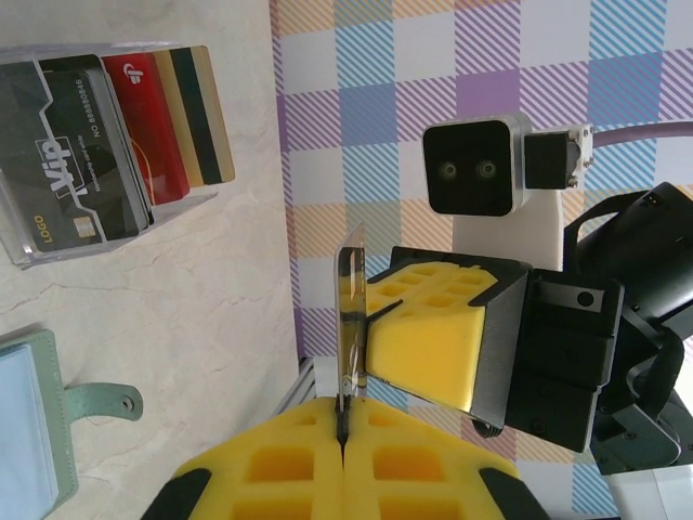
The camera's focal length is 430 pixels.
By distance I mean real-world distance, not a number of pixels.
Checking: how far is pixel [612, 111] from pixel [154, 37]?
58.6 cm.
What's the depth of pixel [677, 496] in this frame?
25.7 cm.
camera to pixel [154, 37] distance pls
34.3 cm.
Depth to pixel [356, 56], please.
64.8 cm.
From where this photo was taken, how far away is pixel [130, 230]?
23.6 cm.
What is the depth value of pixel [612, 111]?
58.8 cm.
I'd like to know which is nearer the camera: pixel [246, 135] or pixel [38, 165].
Pixel [38, 165].
